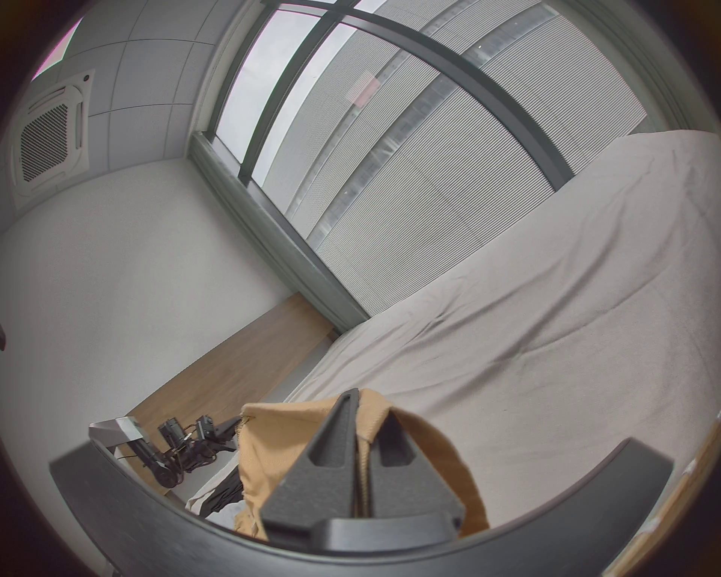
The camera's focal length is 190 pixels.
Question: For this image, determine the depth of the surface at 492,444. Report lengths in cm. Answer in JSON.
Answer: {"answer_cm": 14.6}

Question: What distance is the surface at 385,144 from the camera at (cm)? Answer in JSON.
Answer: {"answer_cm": 87.0}

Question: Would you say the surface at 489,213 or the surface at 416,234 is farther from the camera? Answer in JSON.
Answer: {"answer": "surface at 416,234"}

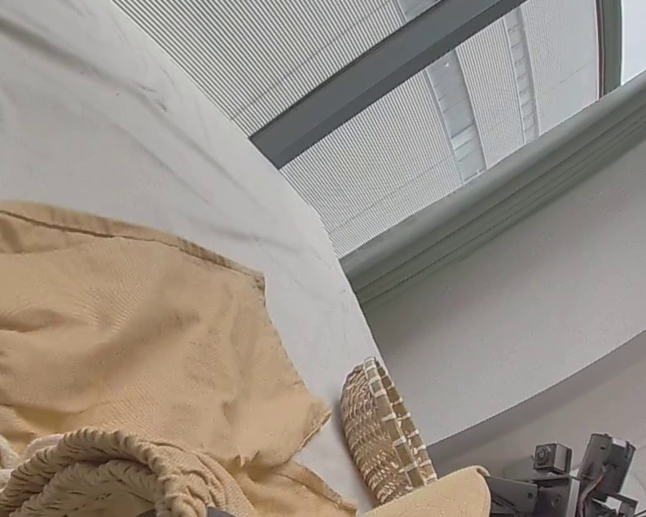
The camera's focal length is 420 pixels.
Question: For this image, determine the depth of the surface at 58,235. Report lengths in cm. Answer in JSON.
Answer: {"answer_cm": 24.4}

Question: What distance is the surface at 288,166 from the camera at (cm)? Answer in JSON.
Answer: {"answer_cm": 155.5}

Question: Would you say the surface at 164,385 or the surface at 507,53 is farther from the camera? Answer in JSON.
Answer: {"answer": "surface at 507,53"}

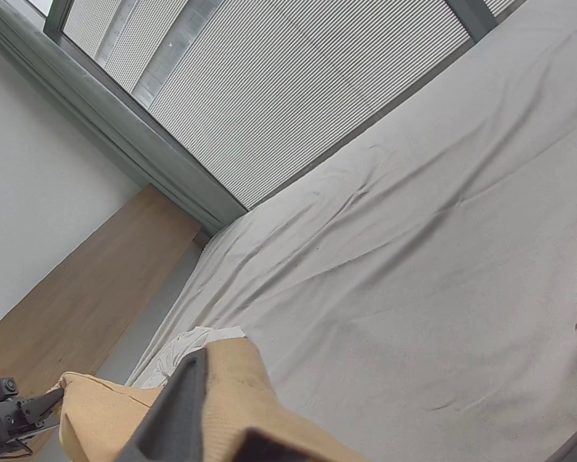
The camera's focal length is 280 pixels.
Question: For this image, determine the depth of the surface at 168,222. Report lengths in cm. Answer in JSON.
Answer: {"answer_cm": 135.7}

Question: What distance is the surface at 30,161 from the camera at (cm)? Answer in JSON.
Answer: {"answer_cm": 92.6}

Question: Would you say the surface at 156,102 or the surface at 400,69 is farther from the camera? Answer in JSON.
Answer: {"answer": "surface at 156,102"}

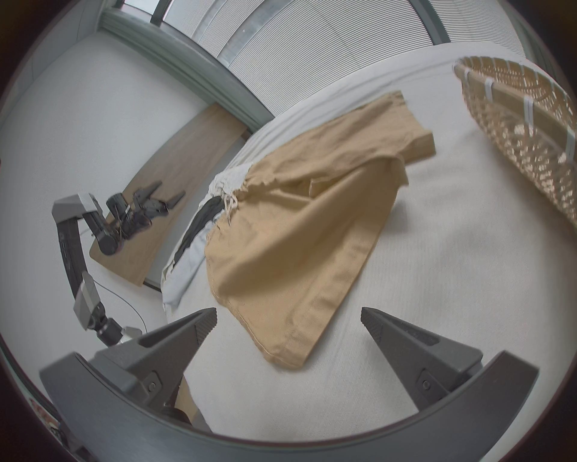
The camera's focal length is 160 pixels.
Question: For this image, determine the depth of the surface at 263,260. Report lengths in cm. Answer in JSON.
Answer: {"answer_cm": 18.0}

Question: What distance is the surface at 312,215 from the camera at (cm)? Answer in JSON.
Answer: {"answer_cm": 14.9}

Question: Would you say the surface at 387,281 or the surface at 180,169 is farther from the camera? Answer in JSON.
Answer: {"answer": "surface at 180,169"}

